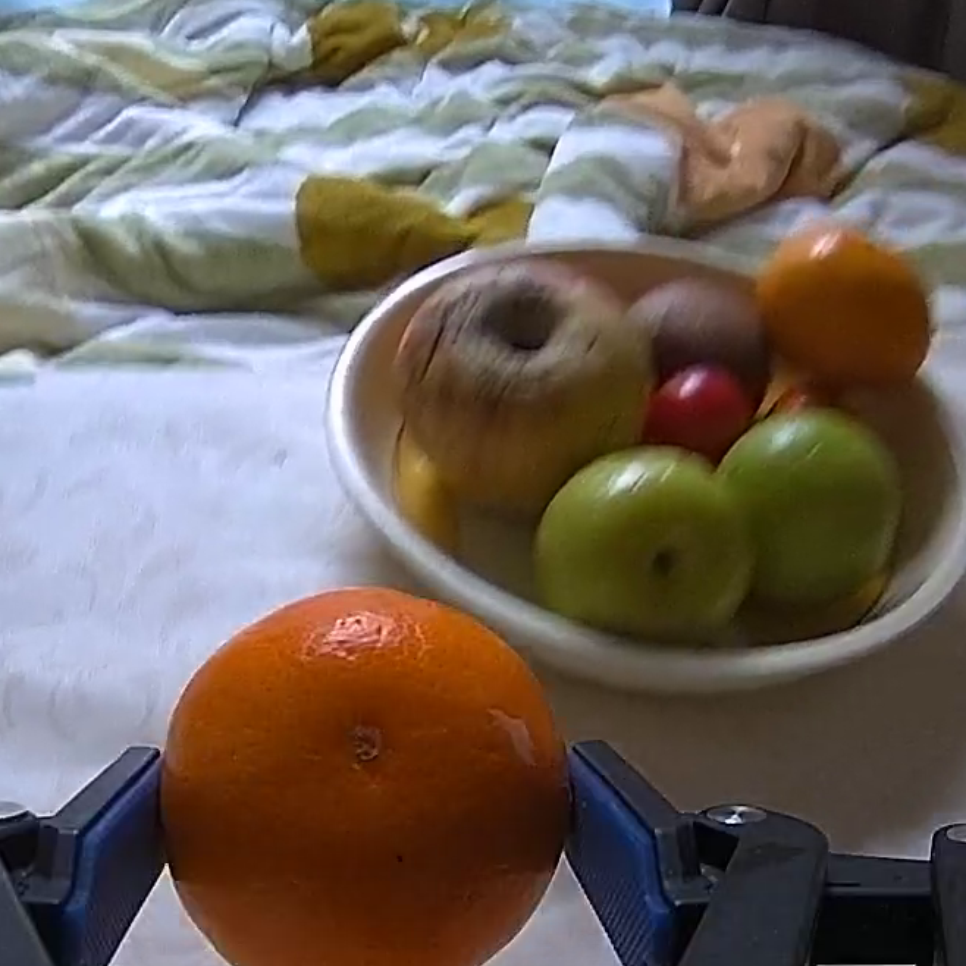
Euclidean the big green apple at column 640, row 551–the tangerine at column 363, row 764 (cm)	14
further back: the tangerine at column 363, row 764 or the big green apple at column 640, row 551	big green apple
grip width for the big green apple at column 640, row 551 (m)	0.05
